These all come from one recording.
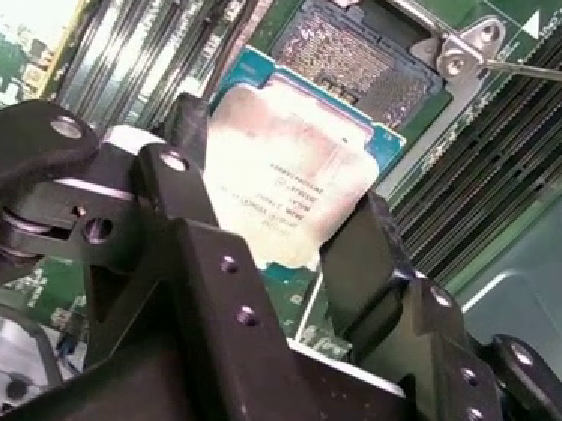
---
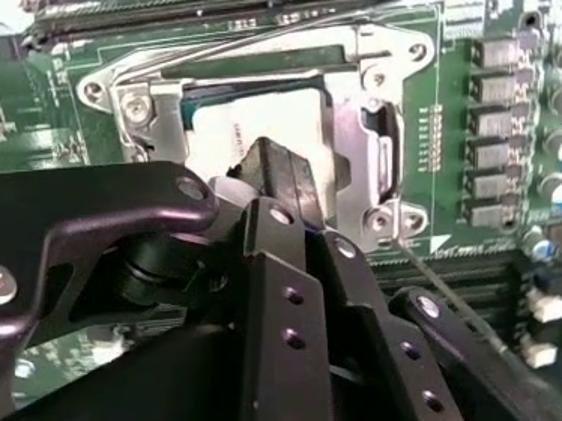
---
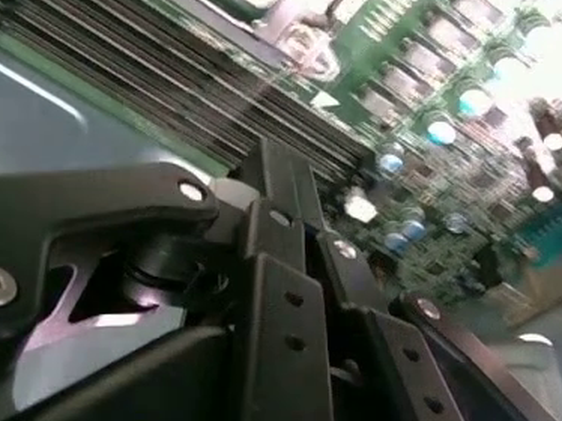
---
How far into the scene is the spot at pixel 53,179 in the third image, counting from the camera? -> 9.4 centimeters
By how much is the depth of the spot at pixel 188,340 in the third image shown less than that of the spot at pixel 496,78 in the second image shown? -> 9.0 centimeters
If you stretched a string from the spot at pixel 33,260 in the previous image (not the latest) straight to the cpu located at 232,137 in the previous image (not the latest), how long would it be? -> 10.5 centimeters
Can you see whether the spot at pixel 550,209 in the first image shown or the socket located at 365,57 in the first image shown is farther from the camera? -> the spot at pixel 550,209 in the first image shown
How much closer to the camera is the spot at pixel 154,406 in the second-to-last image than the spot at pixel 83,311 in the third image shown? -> 3.0 centimeters
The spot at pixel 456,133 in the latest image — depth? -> 21.7 centimeters
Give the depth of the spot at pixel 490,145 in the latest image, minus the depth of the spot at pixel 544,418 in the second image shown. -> 11.3 centimeters
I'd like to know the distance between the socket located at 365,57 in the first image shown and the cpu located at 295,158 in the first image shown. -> 6.1 centimeters
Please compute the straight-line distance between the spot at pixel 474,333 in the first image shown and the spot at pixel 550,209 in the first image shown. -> 5.3 centimeters
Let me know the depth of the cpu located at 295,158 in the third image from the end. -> 14.3 centimeters
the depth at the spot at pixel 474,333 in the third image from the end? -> 23.1 centimeters
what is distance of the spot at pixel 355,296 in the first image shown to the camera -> 13.6 centimeters
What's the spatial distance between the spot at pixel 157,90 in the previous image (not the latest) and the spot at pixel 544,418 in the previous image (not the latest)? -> 12.4 centimeters
